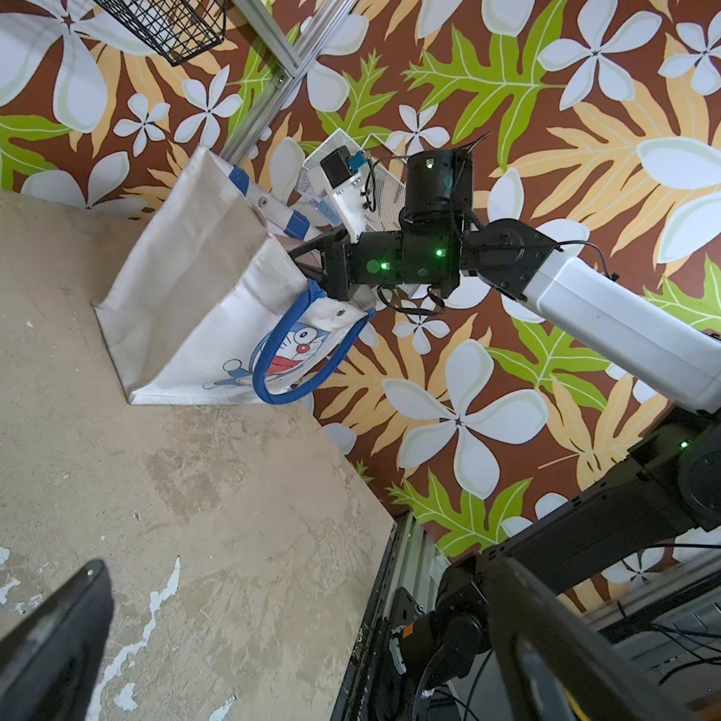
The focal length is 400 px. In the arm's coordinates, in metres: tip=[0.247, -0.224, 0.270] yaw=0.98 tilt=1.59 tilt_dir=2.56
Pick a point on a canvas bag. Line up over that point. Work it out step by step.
Canvas bag: at (202, 299)
Spot straight below the gripper: below the image
Offset right in the image ≈ -0.046 m
Offset up in the image ≈ 0.349 m
Image right, in the arm's axes = (cos(yaw), sin(yaw)) = (cos(0.98), sin(0.98)) = (0.557, 0.830)
Image up, in the arm's axes = (-sin(yaw), cos(yaw)) = (-0.830, 0.557)
Move = offset right × image right + offset up × image up = -0.046 × (0.557, 0.830) + 0.349 × (-0.830, 0.557) = (-0.315, 0.156) m
Target = tip + move = (0.247, -0.224) + (-0.315, 0.156) = (-0.068, -0.068) m
Length of the move = √((-0.315)² + 0.156²) = 0.352 m
Already lined up (within 0.02 m)? 0.352 ≥ 0.02, so no
